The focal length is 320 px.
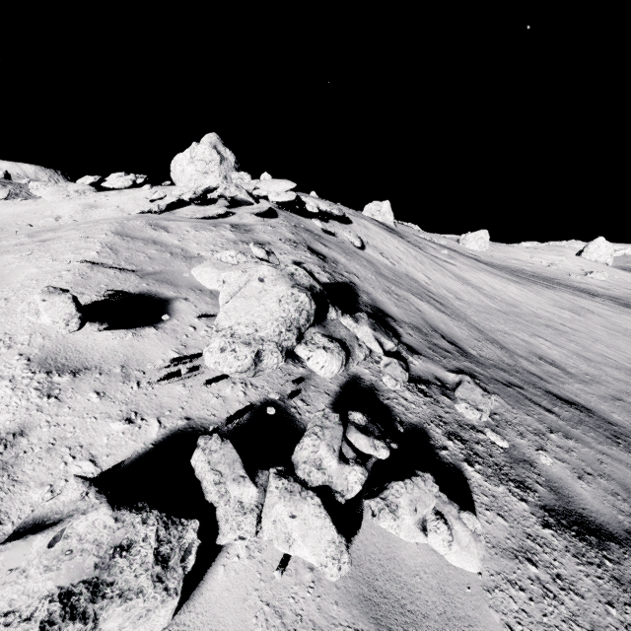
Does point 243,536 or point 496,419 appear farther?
point 496,419

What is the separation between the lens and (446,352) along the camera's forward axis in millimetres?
6234

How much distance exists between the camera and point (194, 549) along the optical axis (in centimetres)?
176

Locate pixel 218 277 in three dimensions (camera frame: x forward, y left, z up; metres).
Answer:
(3.84, 1.18, 0.46)

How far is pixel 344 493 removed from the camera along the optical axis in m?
2.34

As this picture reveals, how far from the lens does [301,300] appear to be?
332 centimetres

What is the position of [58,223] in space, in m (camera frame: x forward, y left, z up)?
(11.48, 9.34, 3.35)

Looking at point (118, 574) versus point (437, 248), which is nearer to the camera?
point (118, 574)

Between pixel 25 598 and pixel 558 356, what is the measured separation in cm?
1190

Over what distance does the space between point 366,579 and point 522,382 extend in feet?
19.1

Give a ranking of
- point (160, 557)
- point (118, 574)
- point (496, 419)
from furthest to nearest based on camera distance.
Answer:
point (496, 419), point (160, 557), point (118, 574)

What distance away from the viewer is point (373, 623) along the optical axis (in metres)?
1.95

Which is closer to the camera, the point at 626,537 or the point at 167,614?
the point at 167,614

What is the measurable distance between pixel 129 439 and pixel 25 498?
2.10 feet

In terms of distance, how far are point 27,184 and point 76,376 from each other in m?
96.0

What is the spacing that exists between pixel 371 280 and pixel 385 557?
249 inches

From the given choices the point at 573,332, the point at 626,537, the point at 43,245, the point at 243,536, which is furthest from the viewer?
the point at 573,332

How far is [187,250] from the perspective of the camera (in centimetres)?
654

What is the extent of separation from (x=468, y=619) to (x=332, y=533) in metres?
1.15

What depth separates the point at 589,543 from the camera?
305cm

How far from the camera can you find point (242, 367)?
266 cm

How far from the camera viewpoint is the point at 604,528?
329 cm

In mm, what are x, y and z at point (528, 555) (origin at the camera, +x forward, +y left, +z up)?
(2721, -1841, -2070)
